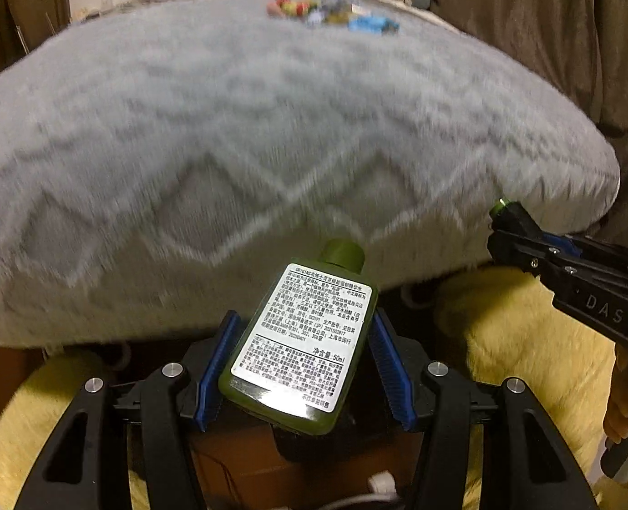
> How far is the spot at pixel (421,102) located from the small green bottle located at (301,342)?
16.6 cm
> Estimate the camera's range to the spot at pixel (320,239).
16.7 cm
> Give me the depth of the spot at pixel (421,102).
15.8 cm
> what is distance of the spot at pixel (210,462) to the camera
39.5 cm
